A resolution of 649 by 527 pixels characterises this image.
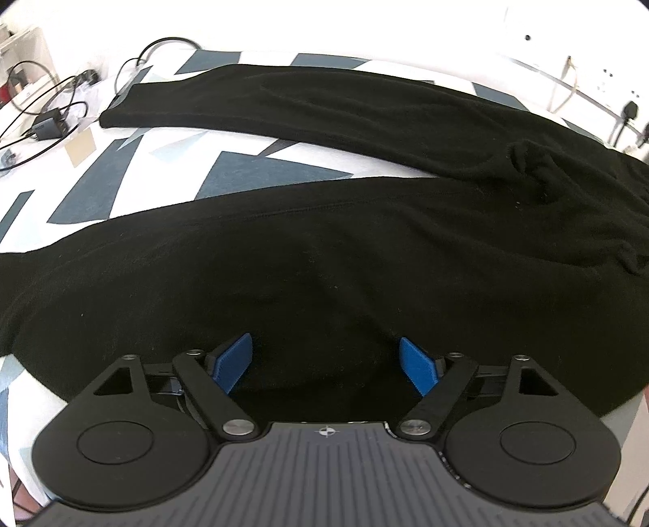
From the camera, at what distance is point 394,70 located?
0.343 m

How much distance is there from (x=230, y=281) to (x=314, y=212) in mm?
71

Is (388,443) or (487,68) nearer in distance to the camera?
(388,443)

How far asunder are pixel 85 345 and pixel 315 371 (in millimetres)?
150

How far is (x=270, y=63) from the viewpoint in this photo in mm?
348

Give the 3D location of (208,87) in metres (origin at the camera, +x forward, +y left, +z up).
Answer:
(0.292, 0.138, 0.213)

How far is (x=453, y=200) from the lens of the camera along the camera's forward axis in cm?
21.1

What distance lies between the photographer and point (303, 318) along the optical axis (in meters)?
0.165

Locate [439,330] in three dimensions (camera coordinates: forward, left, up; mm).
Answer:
(163, -65, -35)

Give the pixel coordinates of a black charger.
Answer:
[49,126]

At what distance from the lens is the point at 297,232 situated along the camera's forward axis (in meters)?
0.188

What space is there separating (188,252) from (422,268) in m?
0.146

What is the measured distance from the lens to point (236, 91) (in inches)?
11.16

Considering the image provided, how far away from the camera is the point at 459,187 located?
0.219m

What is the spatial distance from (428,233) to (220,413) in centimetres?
16.6

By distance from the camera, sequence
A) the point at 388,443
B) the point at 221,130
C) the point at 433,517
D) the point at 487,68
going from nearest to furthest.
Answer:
1. the point at 433,517
2. the point at 388,443
3. the point at 221,130
4. the point at 487,68

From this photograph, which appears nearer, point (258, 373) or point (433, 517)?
point (433, 517)

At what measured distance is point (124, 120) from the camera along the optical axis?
28.0 cm
